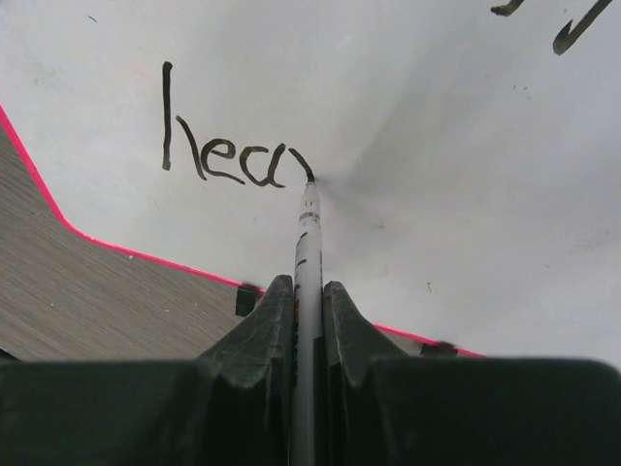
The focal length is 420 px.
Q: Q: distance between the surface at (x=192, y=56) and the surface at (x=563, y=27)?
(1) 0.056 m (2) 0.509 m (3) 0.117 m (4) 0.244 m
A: 3
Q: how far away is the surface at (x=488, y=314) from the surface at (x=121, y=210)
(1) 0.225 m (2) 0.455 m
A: 1
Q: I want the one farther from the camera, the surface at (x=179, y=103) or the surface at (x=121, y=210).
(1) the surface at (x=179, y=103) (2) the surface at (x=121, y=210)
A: 2
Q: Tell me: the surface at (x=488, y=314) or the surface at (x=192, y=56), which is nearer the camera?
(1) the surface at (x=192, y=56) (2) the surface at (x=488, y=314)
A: 1
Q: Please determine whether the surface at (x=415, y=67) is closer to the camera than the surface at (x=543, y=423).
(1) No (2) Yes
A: 1
